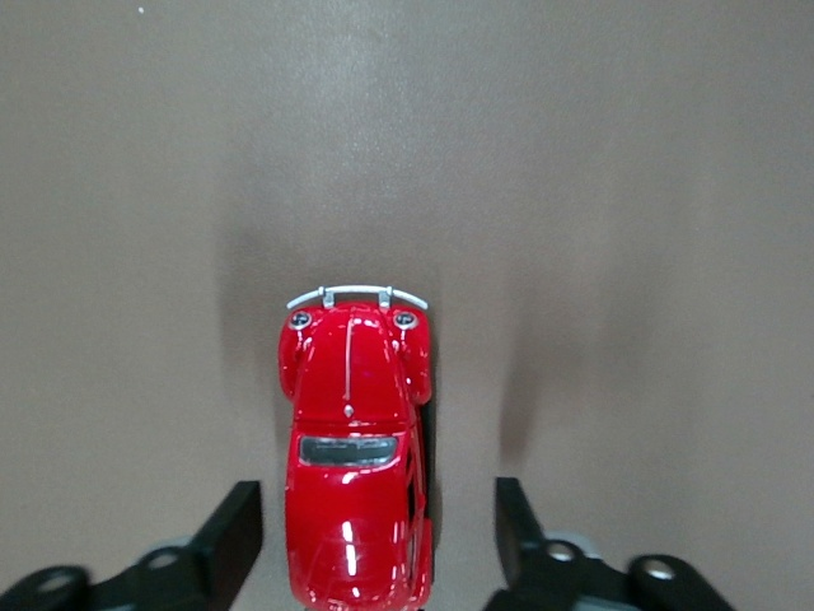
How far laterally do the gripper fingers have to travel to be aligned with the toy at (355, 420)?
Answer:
left 0.5 centimetres
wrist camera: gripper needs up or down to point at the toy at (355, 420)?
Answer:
up
